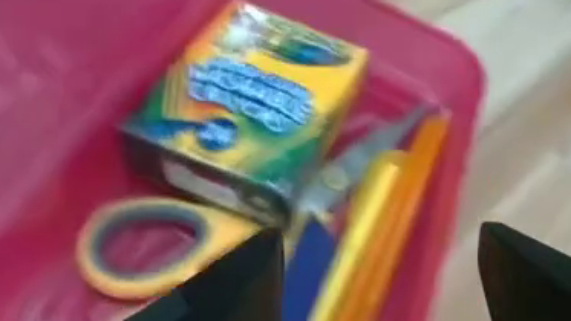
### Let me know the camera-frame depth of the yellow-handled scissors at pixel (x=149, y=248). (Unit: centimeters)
Approx. 20.0 centimeters.

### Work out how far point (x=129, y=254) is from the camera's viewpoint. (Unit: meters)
Approx. 0.197 meters.

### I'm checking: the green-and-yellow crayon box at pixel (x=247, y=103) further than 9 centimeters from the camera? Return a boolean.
True

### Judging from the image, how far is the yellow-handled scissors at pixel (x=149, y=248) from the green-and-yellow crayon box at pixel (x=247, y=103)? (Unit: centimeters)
Approx. 6.9 centimeters.

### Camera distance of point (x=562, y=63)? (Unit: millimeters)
Approx. 329 millimeters.

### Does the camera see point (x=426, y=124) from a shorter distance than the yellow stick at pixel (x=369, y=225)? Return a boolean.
False

